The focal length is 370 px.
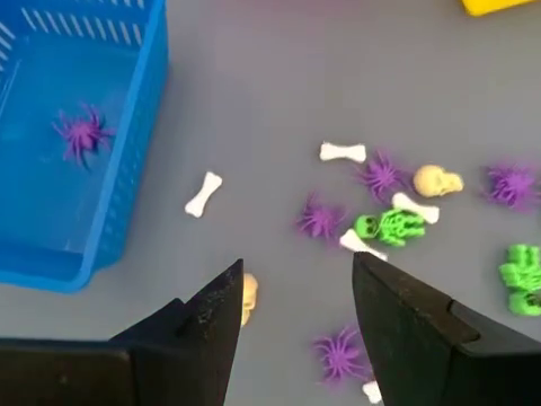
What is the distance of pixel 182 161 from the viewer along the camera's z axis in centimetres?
19.9

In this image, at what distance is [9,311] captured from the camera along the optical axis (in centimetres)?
17.5

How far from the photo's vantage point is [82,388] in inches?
1.39

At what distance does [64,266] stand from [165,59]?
12.0 centimetres

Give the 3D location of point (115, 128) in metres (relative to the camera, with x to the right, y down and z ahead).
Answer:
(-0.086, -0.042, 0.200)

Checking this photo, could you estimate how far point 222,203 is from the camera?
0.194 metres

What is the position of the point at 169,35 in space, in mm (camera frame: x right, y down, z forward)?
(-61, -101, 219)

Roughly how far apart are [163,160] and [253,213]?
0.057 m

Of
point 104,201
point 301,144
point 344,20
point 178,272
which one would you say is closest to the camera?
point 104,201

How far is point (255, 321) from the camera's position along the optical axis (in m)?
0.180

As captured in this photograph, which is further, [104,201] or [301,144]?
[301,144]

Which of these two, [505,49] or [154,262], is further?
[505,49]

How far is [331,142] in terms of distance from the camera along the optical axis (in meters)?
0.206

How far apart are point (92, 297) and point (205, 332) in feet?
0.474

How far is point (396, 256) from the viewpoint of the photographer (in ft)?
0.628

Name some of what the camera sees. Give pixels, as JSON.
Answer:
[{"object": "blue tray", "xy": [121, 230]}]

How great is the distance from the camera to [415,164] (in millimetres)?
205

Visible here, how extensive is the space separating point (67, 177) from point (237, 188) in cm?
9.2
